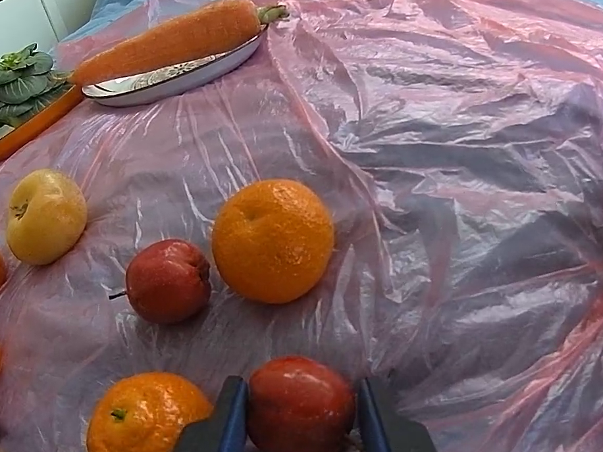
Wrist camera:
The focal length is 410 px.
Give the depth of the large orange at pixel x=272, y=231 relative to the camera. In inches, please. 5.2 inches
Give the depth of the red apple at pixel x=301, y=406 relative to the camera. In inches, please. 4.1 inches
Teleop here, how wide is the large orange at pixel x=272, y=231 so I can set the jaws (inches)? 1.7 inches
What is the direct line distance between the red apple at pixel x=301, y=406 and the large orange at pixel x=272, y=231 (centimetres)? 5.8 centimetres
